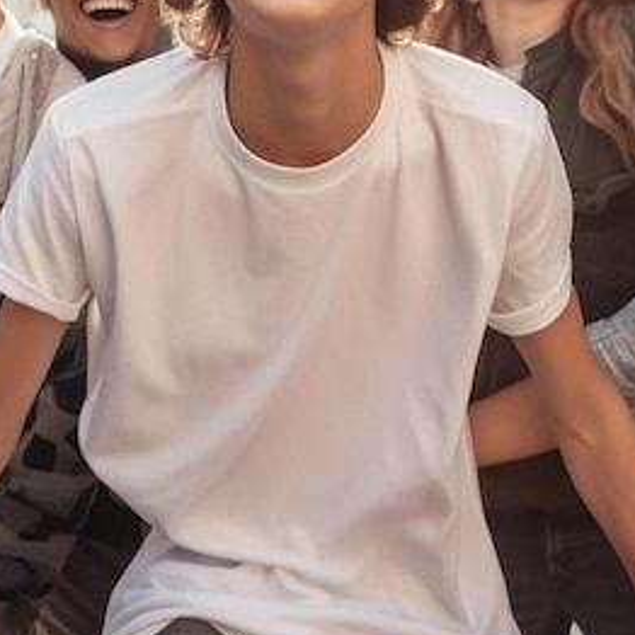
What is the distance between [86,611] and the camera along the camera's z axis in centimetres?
274

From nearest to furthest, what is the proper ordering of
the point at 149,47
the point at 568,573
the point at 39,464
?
1. the point at 39,464
2. the point at 568,573
3. the point at 149,47

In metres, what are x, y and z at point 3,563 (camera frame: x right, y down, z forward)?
(-0.51, 0.40, 2.36)

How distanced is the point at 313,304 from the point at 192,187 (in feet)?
0.80

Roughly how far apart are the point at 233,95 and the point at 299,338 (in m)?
0.38

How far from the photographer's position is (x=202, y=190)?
2.02 meters

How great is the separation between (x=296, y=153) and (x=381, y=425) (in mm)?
408

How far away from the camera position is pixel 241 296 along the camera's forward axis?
2013mm

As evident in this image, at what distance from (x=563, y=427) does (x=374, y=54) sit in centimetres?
64

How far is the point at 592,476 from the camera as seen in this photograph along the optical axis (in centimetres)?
215

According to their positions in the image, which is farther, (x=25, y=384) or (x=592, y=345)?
(x=592, y=345)

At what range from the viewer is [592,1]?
321 cm

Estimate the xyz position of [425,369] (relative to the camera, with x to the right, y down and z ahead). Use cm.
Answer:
(15, 7, 201)

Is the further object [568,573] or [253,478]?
[568,573]

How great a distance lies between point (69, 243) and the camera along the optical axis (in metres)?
2.01

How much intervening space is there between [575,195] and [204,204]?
1.10 meters

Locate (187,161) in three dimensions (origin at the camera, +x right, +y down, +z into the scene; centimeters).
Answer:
(-19, -23, 203)

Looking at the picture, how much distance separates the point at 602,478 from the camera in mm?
2139

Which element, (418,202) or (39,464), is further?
(39,464)

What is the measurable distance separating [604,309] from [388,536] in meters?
1.01

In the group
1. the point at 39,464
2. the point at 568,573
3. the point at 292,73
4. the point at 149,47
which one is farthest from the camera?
the point at 149,47

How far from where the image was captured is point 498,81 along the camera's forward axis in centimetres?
211

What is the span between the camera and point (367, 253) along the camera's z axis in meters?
2.01
